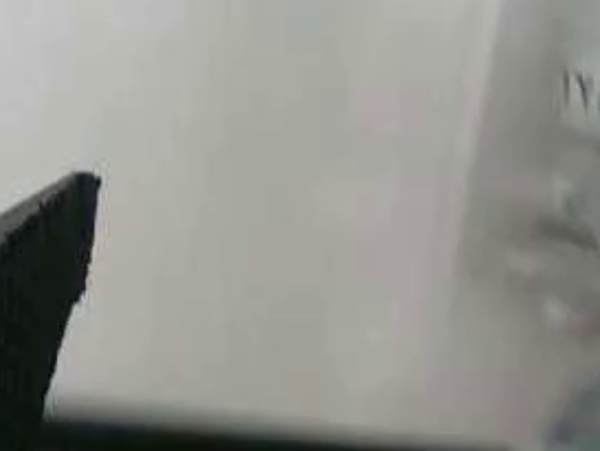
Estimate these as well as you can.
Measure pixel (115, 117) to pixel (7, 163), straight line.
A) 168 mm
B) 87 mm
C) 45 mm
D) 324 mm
B

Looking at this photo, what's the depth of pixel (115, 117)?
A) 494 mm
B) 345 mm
A

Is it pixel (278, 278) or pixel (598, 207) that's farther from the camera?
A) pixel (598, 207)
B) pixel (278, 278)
B

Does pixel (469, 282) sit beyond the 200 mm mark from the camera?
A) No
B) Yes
B

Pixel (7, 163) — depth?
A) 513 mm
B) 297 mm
A

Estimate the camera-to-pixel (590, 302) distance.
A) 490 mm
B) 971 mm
A

